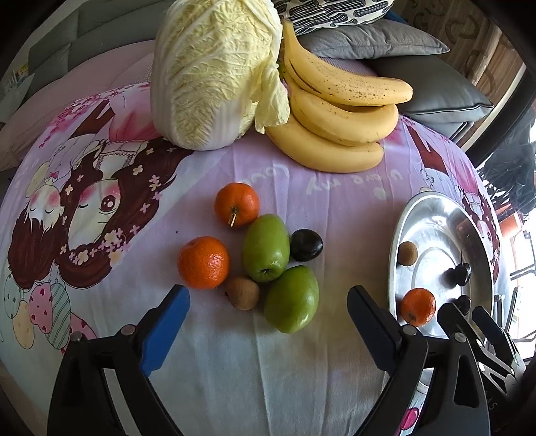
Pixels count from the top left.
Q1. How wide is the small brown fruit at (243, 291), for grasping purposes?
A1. 1 inch.

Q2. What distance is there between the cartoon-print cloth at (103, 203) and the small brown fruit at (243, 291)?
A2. 7 inches.

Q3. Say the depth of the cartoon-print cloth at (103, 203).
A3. 7 inches.

